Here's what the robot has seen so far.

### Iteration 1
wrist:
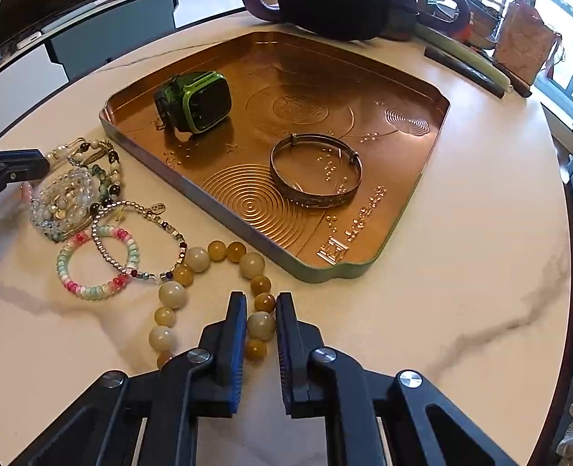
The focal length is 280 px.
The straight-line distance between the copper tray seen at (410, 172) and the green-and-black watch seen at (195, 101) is 16.3 cm.

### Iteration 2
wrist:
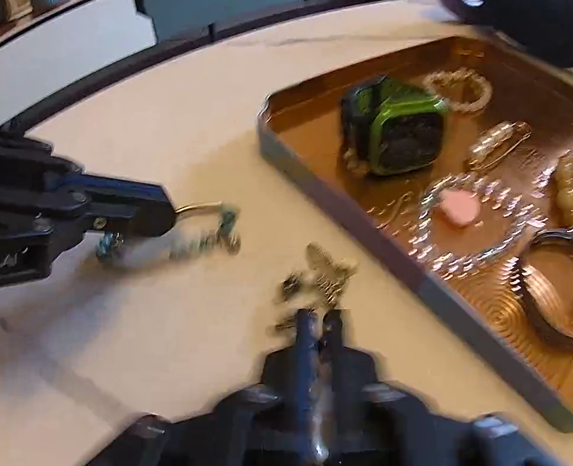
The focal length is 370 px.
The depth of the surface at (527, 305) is 13.0 cm.
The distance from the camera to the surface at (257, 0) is 107.1 cm.
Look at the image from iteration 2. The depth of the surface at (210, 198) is 19.0 cm.
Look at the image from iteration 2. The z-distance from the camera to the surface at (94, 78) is 94.9 cm.
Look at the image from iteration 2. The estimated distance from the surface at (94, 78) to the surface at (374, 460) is 119.8 cm.
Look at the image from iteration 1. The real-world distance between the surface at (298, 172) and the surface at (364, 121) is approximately 9.0 cm.
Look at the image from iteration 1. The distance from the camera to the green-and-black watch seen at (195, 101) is 17.5 cm.
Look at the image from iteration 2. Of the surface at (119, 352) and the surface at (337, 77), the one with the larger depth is the surface at (337, 77).
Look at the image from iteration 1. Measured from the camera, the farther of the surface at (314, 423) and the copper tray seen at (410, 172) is the copper tray seen at (410, 172).
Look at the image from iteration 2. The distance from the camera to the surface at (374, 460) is 6.8 cm.
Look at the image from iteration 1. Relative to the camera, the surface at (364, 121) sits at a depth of 22.3 cm.
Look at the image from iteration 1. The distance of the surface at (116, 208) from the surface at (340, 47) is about 34.8 cm.
